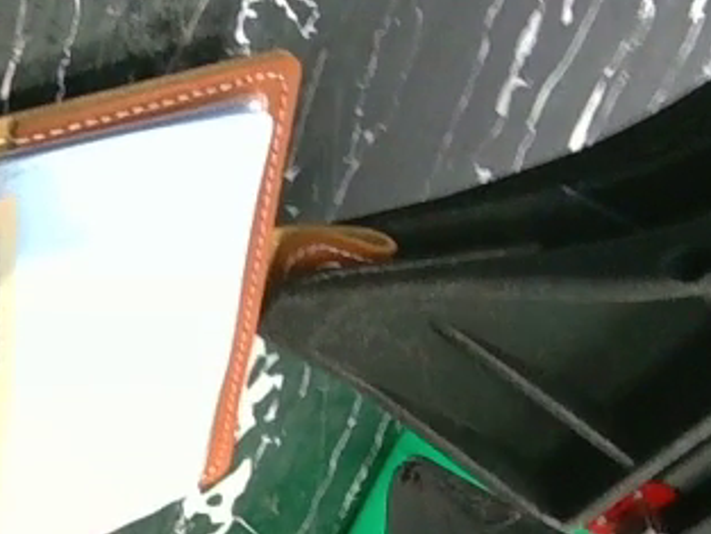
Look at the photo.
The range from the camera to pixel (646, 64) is 372 millimetres.
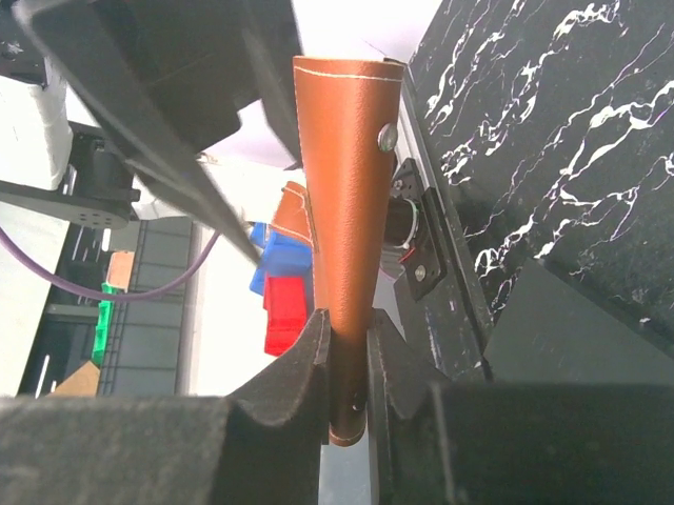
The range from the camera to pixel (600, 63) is 350 millimetres.
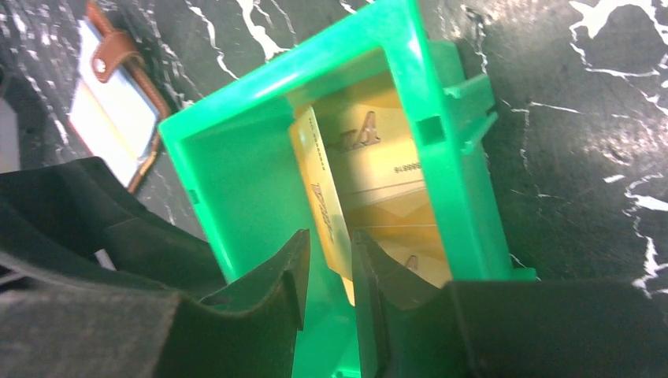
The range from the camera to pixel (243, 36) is 206 millimetres.
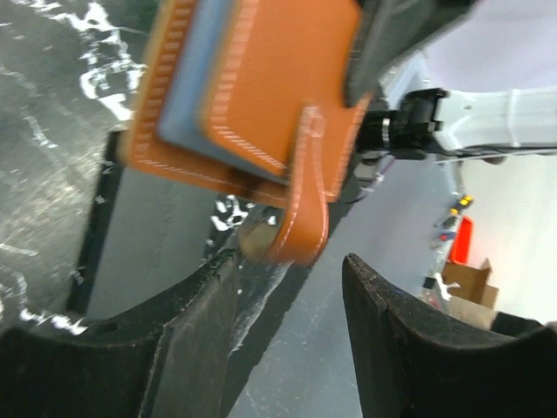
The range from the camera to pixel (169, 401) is 68 millimetres.
